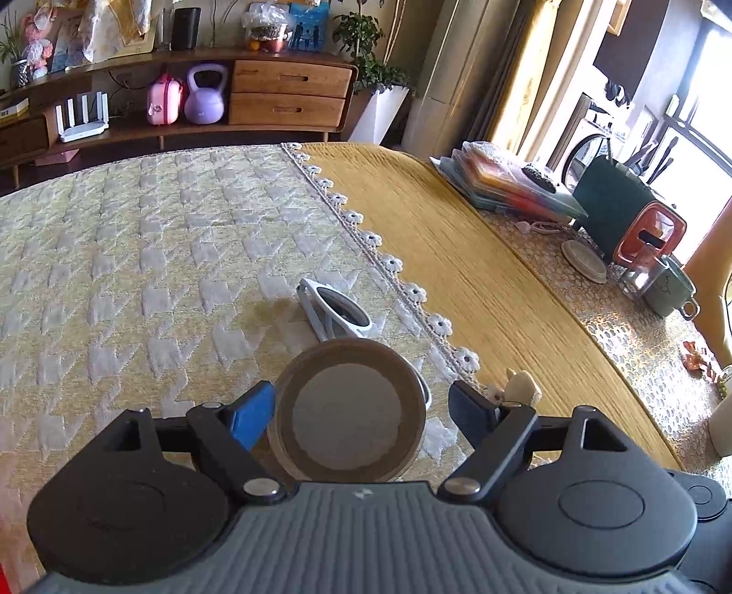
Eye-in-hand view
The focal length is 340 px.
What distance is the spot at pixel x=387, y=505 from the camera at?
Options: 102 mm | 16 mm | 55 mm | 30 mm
55 mm

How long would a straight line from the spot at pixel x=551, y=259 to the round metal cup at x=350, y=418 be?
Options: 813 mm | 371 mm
371 mm

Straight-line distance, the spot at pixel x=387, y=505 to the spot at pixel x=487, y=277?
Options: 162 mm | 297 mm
297 mm

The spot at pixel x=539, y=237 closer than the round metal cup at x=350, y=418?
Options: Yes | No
No

